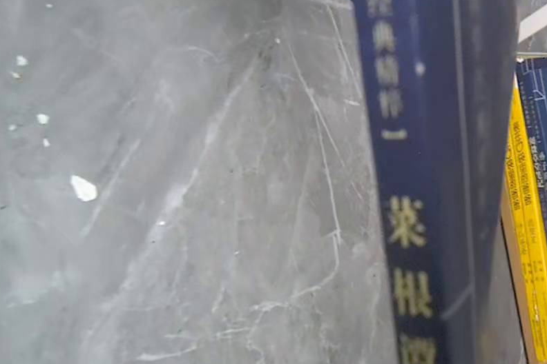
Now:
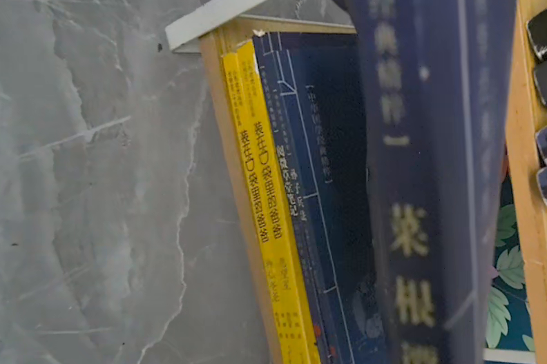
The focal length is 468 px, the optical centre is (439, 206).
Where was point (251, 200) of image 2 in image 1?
[505, 179]
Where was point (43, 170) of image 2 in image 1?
hidden
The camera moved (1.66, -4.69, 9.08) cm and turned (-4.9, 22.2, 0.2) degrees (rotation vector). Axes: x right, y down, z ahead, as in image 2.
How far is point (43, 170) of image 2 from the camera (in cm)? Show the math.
Same point in image 1: hidden, so can't triangulate
Estimated depth ≈ 21.3 cm
